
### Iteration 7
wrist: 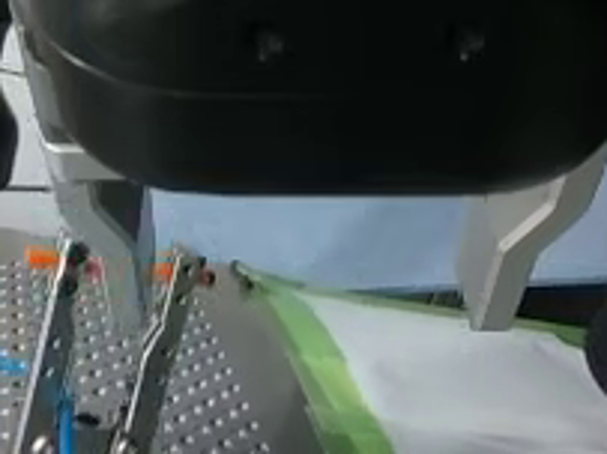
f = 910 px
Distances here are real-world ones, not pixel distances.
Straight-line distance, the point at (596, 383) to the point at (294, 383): 30.9 cm.
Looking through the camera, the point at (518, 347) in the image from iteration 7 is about 73.0 cm away.

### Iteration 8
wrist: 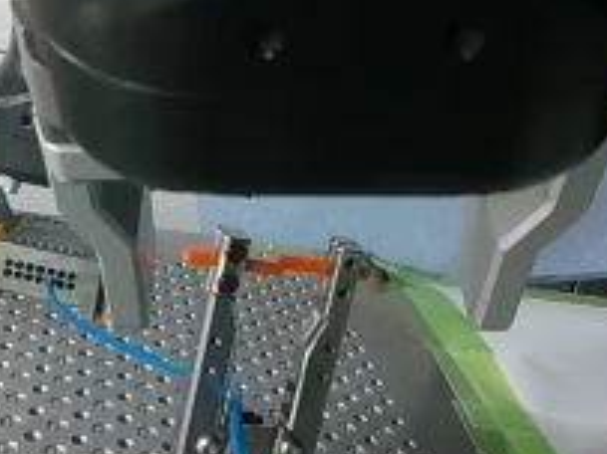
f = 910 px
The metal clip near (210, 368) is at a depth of 18.9 cm.
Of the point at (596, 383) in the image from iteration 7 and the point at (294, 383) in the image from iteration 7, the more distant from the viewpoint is the point at (596, 383) in the image from iteration 7.
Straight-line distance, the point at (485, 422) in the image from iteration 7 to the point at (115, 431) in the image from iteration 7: 40.7 cm.
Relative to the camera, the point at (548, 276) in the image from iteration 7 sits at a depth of 81.6 cm.
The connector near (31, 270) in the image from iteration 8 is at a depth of 33.5 cm.
